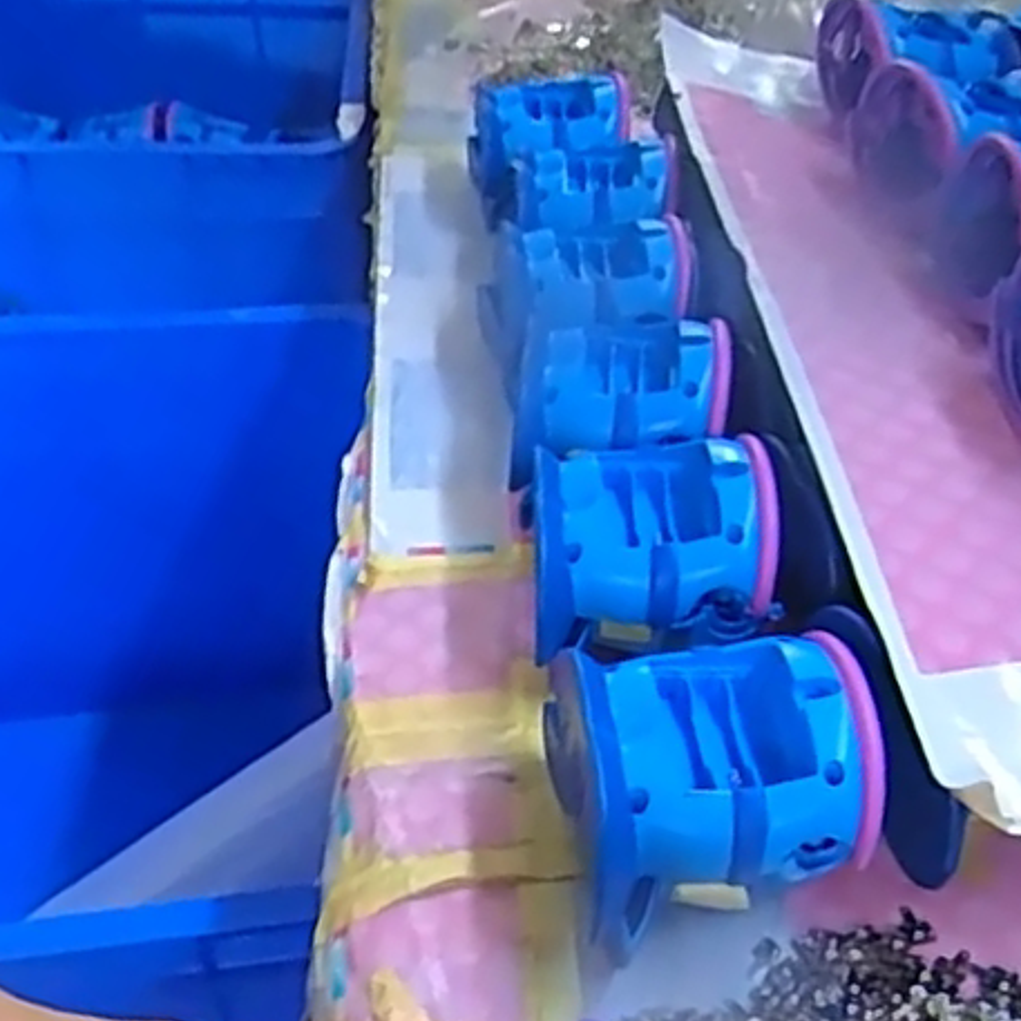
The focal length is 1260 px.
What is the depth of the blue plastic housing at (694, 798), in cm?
38.4
